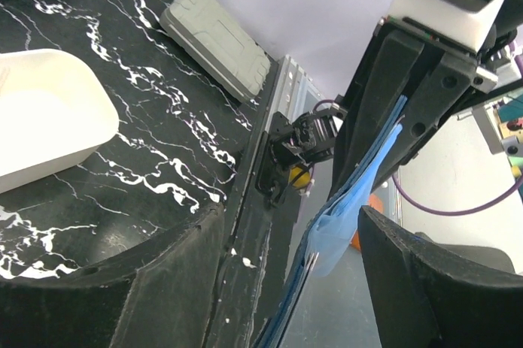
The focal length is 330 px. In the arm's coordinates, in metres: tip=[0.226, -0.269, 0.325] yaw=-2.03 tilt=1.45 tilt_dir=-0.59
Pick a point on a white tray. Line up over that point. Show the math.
White tray: at (47, 110)
Spot straight below the gripper: (64, 286)
Error right in the picture ≈ -0.076 m
Error up in the picture ≈ 0.180 m
Picture right, in the arm's axes = (cos(yaw), sin(yaw)) = (cos(-2.03), sin(-2.03)) = (-0.443, -0.896)
Picture up, in the arm's axes = (-sin(yaw), cos(yaw)) = (0.896, -0.443)
Move = error right × picture right + error up × picture up = -0.076 × (-0.443, -0.896) + 0.180 × (0.896, -0.443) = (0.195, -0.012) m
New position = tip + move = (0.226, -0.269) + (0.195, -0.012) = (0.421, -0.281) m
Distance to move = √(0.195² + (-0.012)²) = 0.195 m
Lined up already (within 0.02 m)? 0.195 ≥ 0.02, so no
